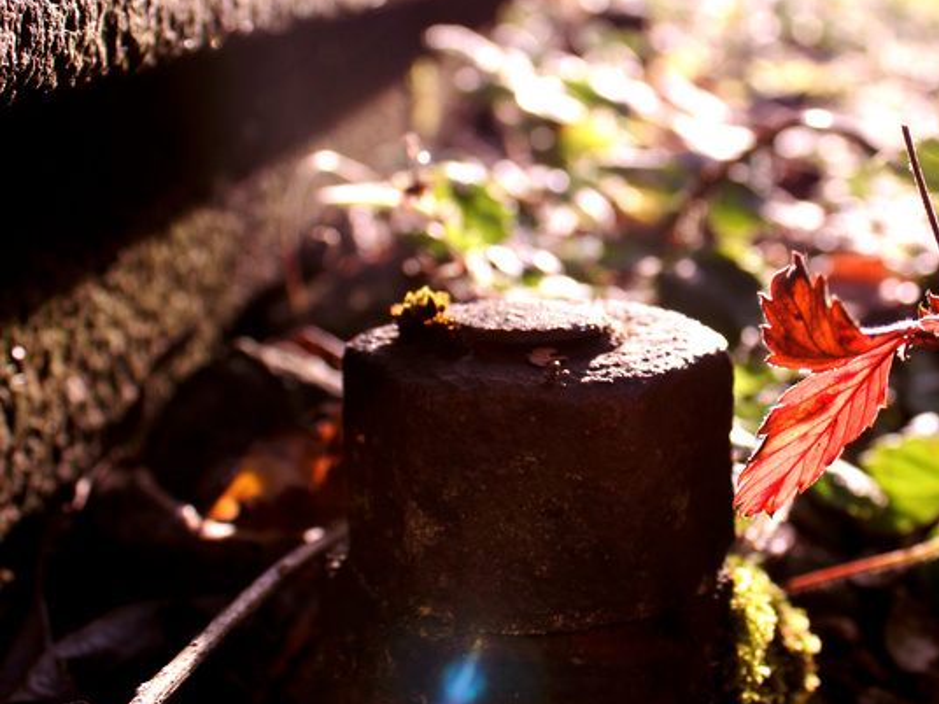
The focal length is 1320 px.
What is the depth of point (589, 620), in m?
0.155
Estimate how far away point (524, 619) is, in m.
0.154
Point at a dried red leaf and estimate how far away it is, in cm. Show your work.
Pixel: (827, 386)
Edge pixels: (747, 513), (931, 298)
Span in pixels = sqrt((931 - 747)**2 + (513 - 298)**2) = 283 px
Physical span ~ 3.1 cm
Depth = focal length * physical span / span in pixels = 1320 * 3.1 / 283 = 14.5 cm
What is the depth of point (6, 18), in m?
0.142
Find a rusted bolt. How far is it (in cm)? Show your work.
Pixel: (538, 464)
Edge pixels: (353, 487), (727, 442)
Span in pixels = sqrt((727 - 353)**2 + (487 - 442)**2) = 377 px
Physical span ~ 4.5 cm
Depth = focal length * physical span / span in pixels = 1320 * 4.5 / 377 = 15.8 cm
